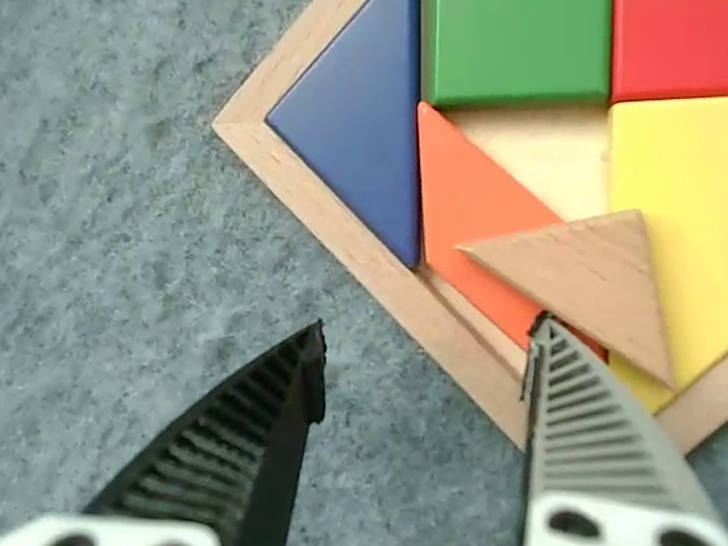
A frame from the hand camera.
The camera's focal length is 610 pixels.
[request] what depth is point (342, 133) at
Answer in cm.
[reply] Somewhere near 13.3 cm.
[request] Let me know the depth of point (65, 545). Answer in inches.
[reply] I'd say 2.9 in.
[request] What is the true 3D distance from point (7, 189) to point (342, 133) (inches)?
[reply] The distance is about 3.9 in.
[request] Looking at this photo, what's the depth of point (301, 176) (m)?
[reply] 0.137 m.
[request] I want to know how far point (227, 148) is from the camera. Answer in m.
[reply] 0.151 m.
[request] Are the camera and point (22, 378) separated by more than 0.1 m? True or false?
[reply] True.
